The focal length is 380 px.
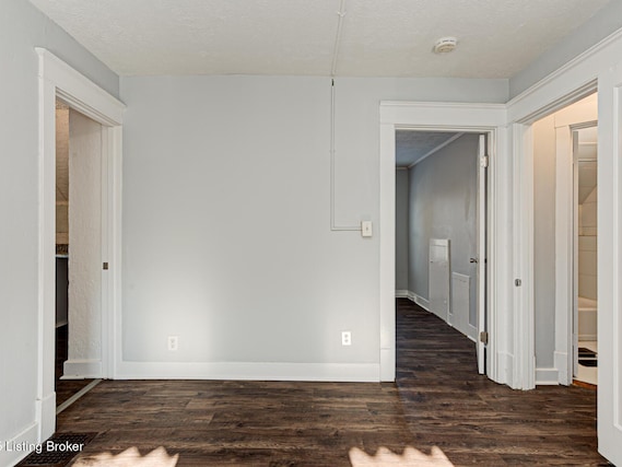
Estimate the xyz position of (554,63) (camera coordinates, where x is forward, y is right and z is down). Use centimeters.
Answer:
(252, 161, -112)

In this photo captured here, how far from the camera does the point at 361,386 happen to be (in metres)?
2.92

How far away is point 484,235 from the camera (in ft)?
10.7

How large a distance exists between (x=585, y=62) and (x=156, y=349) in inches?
138

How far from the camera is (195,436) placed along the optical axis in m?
2.19

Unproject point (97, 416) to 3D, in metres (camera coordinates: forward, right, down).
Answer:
(2.43, -1.36, 1.16)

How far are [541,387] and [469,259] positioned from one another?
1707 mm

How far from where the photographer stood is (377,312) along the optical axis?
9.96 ft

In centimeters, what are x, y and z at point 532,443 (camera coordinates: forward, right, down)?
(213, 125, 118)

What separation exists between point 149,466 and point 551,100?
10.5 feet

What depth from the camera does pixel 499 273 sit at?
9.97 feet

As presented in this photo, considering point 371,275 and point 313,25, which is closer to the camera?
point 313,25

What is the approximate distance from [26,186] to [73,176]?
1172mm

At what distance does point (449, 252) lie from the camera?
200 inches

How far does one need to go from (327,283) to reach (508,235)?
148cm

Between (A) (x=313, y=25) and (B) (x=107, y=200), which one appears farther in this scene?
(B) (x=107, y=200)

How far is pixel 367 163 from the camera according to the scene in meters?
3.06

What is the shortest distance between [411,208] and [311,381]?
461 cm

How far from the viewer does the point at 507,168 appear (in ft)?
9.87

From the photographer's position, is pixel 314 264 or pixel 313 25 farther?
pixel 314 264

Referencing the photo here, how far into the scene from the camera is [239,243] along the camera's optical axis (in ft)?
10.0
